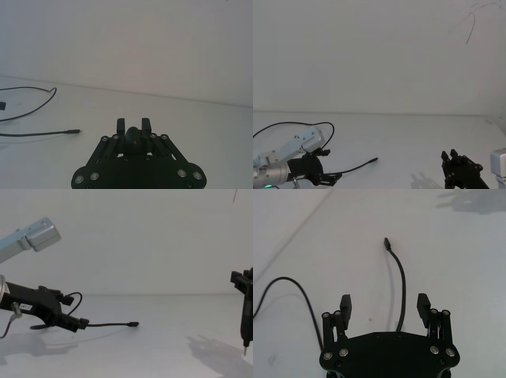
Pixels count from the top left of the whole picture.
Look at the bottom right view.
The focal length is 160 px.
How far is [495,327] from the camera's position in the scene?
0.638 ft

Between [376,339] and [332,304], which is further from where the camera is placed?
[332,304]

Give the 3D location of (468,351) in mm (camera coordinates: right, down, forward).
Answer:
(109, 82, 187)

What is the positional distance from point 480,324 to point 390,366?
0.537 ft

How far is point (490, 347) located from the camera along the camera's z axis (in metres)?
0.19

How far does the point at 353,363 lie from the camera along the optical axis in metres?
0.09

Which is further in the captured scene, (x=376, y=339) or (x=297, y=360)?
(x=297, y=360)

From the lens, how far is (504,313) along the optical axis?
7.96 inches

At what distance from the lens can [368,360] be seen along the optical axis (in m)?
0.10

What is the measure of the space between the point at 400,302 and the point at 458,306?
8.4 cm

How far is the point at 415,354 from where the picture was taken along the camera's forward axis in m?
0.10

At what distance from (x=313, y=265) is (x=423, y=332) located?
25.2 centimetres

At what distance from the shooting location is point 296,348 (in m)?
0.25

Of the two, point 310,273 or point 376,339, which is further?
point 310,273

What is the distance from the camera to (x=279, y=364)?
0.786 feet

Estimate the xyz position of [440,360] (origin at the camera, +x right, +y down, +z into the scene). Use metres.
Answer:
(0.037, 0.047, 0.094)

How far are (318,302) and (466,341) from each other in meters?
0.24

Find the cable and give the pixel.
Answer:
[403,281]
